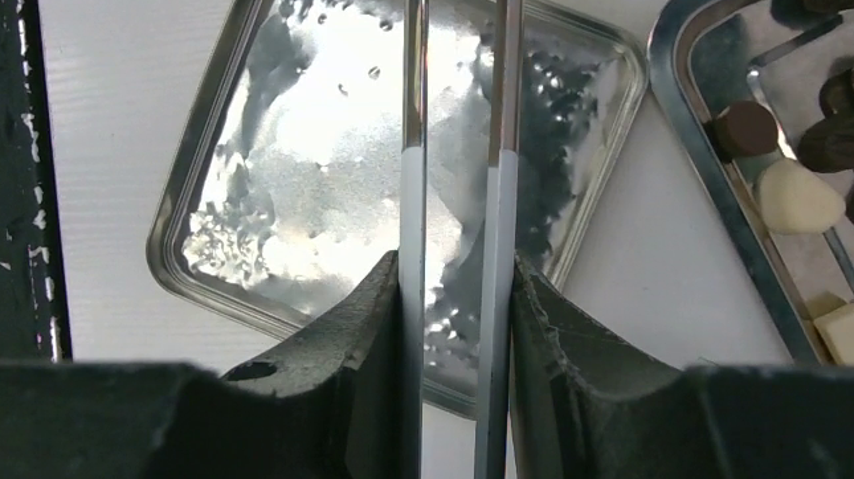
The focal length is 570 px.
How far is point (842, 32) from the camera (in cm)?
25.0
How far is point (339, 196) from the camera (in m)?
0.265
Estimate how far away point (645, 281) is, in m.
0.259
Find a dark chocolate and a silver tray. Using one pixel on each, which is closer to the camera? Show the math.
Dark chocolate: at (849, 140), depth ~ 23.6 cm
Silver tray: at (276, 226), depth ~ 26.7 cm
Compare the depths: 23.6 < 26.7
Closer to the camera: dark chocolate
